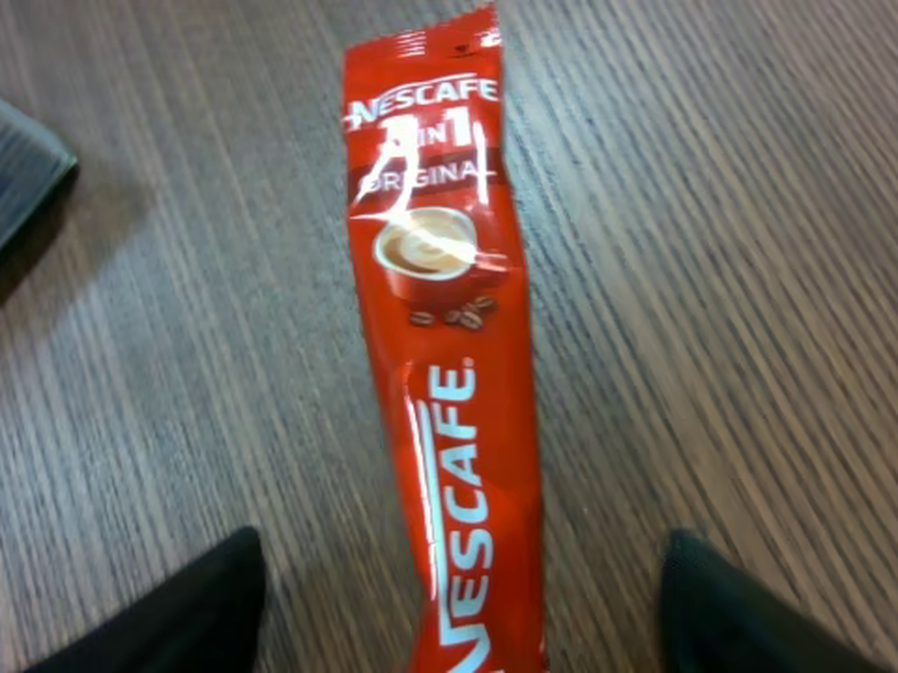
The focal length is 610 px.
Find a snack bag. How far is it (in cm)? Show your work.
Position in the image: (434, 227)
Edge pixels: (371, 354), (529, 336)
Size in the image = sqrt((529 - 371)^2 + (354 - 336)^2) = 159 px
Physical size ≈ 2.7 cm
Depth = focal length * physical size / size in the image = 610 * 2.7 / 159 = 10.4 cm
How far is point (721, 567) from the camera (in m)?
0.078
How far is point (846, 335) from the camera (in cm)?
10.6
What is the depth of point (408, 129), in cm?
11.9
